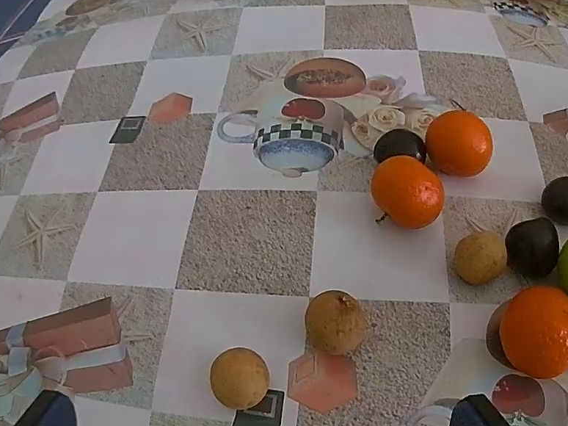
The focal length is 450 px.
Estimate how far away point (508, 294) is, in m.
0.19
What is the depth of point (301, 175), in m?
0.24
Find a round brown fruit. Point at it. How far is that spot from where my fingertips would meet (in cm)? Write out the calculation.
Where the fingertips would meet: pixel (257, 379), depth ≈ 13.1 cm
Round brown fruit: pixel (334, 320), depth ≈ 17.8 cm
Forward = object depth − fingertip depth = 17.8 − 13.1 = 4.7 cm
Right of the fingertips ≈ 3.0 cm
Down from the fingertips ≈ -1.1 cm
Total distance = √(forward² + right² + down²) = √(4.7² + 3.0² + (-1.1)²) = 5.7 cm
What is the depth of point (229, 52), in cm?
30.4
